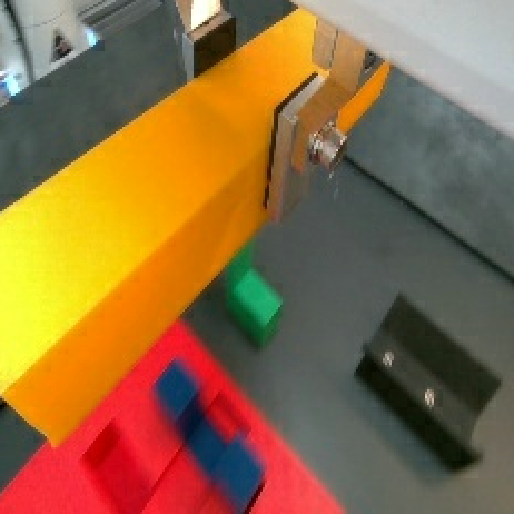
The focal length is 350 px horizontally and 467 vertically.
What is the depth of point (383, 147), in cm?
54.0
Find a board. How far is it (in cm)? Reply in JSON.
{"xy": [136, 423], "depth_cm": 32.7}
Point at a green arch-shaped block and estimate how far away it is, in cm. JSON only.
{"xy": [254, 301], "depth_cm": 40.0}
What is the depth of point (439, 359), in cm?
39.4
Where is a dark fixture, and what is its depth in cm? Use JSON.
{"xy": [428, 381], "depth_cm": 39.5}
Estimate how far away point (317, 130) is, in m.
0.118
